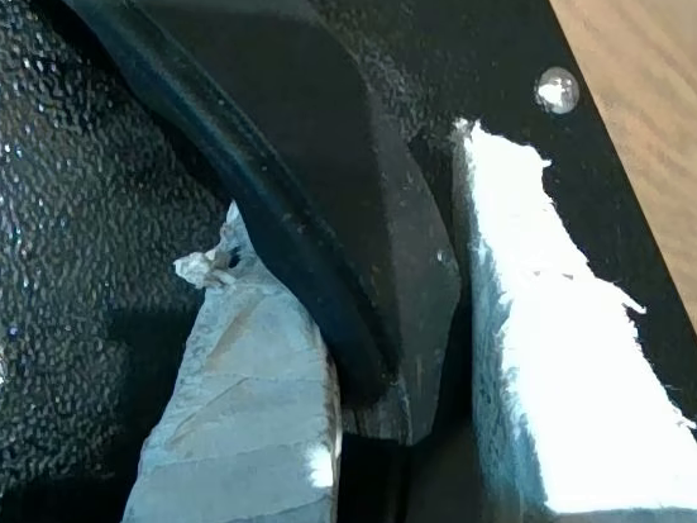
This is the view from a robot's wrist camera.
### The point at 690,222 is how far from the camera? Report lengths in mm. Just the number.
546

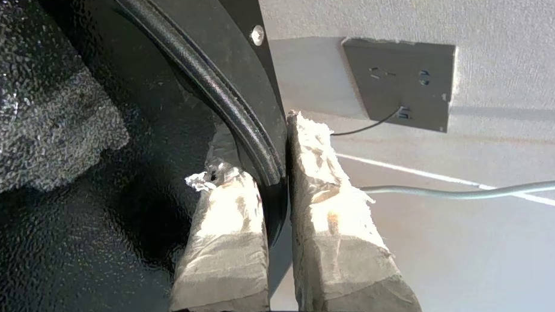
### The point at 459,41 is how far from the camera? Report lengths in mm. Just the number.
280

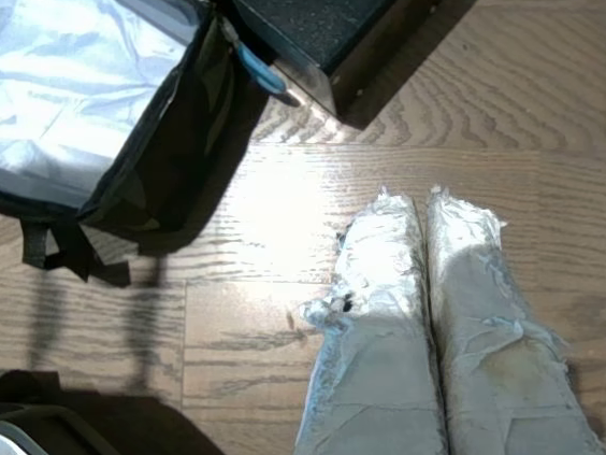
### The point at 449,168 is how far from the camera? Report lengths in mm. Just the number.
651

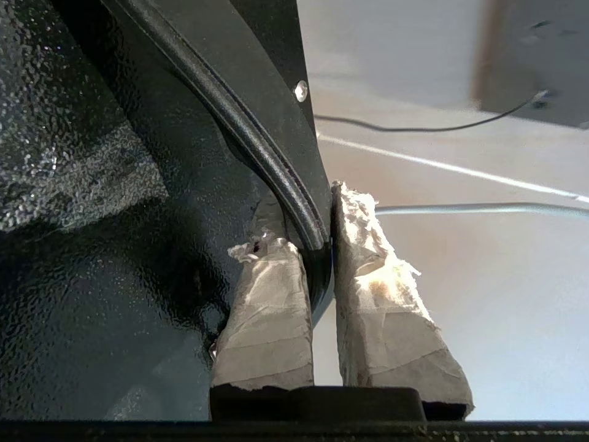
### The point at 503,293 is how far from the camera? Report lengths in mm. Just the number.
513

